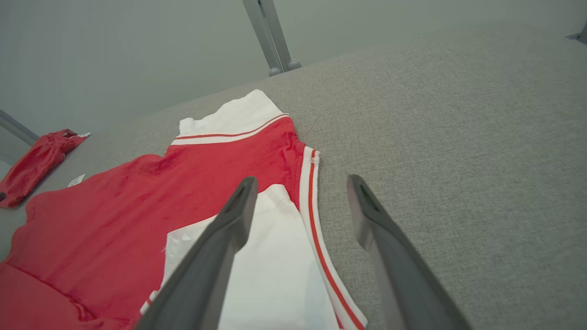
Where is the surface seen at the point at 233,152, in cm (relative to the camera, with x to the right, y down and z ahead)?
(-7.0, -1.3, 26.7)

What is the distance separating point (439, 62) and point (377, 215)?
0.295m

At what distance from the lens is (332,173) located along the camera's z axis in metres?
0.213

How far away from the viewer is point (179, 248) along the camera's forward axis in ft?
0.653

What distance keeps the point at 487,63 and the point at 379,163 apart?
199mm

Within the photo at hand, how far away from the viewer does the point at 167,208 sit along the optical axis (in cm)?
24.2

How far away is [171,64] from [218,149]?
1.698 feet

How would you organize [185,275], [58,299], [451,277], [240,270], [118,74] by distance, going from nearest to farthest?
[185,275] < [451,277] < [240,270] < [58,299] < [118,74]

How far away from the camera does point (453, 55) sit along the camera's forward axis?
0.933 ft

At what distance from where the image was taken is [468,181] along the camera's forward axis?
0.175 metres

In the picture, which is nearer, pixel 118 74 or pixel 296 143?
pixel 296 143

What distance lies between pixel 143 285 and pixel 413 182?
249mm

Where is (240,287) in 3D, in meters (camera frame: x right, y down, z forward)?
(-0.039, 0.092, 0.167)

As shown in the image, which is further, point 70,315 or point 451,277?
point 70,315

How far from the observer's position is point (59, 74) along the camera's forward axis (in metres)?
0.641

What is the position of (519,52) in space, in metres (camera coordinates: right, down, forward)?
(0.275, -0.136, 0.259)

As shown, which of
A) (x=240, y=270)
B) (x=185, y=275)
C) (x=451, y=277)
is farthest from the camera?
(x=240, y=270)

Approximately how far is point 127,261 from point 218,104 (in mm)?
252

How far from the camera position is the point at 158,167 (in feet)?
0.935

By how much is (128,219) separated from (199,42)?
0.528 metres

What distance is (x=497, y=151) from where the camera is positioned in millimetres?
184

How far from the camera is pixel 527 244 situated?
0.141m

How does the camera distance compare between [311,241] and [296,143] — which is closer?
[311,241]
